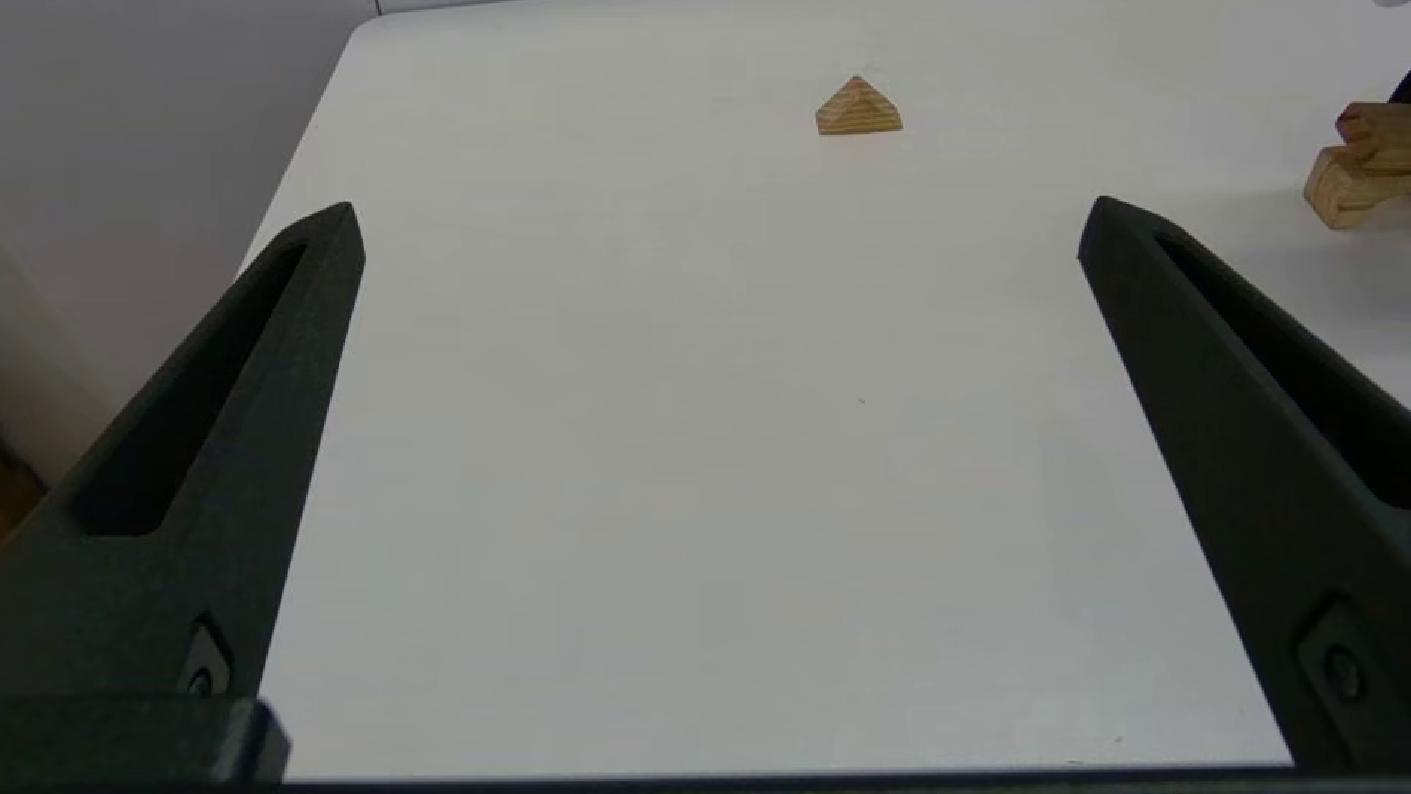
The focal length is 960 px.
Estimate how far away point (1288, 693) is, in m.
0.083
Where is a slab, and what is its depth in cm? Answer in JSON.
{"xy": [1410, 128], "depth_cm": 42.4}
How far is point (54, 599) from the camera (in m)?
0.067
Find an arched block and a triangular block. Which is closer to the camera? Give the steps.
Arched block: at (1373, 192), depth ≈ 43.8 cm
Triangular block: at (858, 109), depth ≈ 55.4 cm
Comparison: 43.8 < 55.4
Closer: arched block
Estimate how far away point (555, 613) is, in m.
0.345
